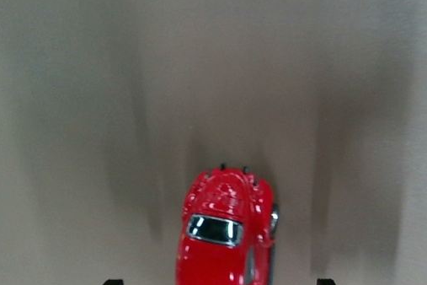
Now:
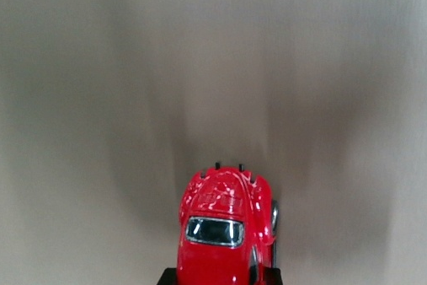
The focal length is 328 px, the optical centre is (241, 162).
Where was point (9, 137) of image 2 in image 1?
[72, 209]
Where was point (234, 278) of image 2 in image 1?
moved
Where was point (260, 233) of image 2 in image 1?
moved
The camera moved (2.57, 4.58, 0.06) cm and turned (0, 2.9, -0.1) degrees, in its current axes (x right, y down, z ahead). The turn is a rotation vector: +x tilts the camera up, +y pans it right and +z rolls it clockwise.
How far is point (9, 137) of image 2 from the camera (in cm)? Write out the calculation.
Same point in image 1: (72, 209)
Lens distortion: small
With the camera's turn undone = (72, 209) rotated by (0, -2.9, 0.1) degrees = (50, 210)
Disparity in y = 210 - 137 = 73 px
Pixels from centre = 210 - 162 = 48 px
Depth = (focal length * move down - pixels from centre * move ahead) / disparity = (328 * 4.58 - 48 * 0.06) / 73 = (1502.24 - 2.88) / 73 = 1499.36 / 73 = 20.5 cm
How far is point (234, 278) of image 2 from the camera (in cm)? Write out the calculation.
Same point in image 1: it moved, so can't triangulate
Depth: about 13.6 cm
